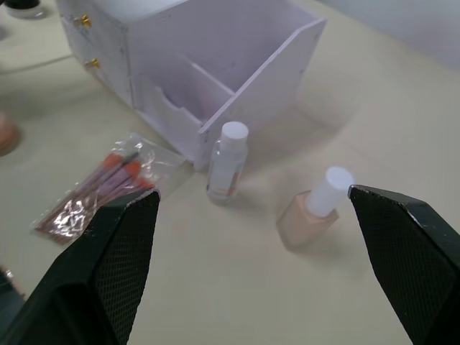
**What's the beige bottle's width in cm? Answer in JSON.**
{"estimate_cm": 3.7}

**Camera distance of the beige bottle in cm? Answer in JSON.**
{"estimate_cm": 24.2}

